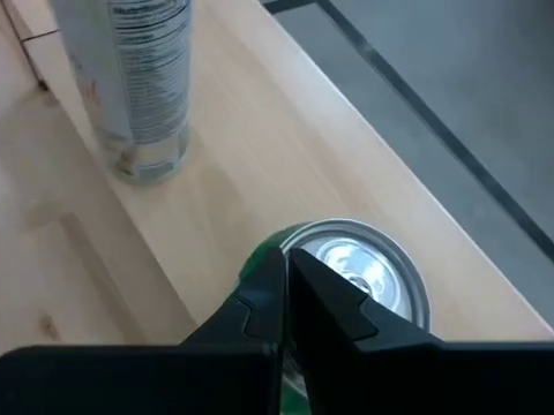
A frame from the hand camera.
Q: How far do you reckon the spot at pixel (105, 264) is from the green can at (353, 271)? (in millimetres)
A: 208
Q: In this picture, how far from the camera is the green can at (353, 271)? (in millimetres)
A: 110
Q: Does the spot at pixel (105, 264) or the spot at pixel (245, 45) sit farther from the camera?
A: spot at pixel (245, 45)
Q: Estimate how far from the lens the spot at pixel (22, 268) is. (in millimetres)
A: 245
Q: Depth of the spot at pixel (402, 105) minus depth of the spot at pixel (449, 339)? (in millimetres)
A: 1287
Q: camera to the spot at pixel (176, 286) distance pls
(in millimetres)
A: 220
Q: what is distance of the spot at pixel (458, 83) to the camera
(in millimetres)
A: 1658
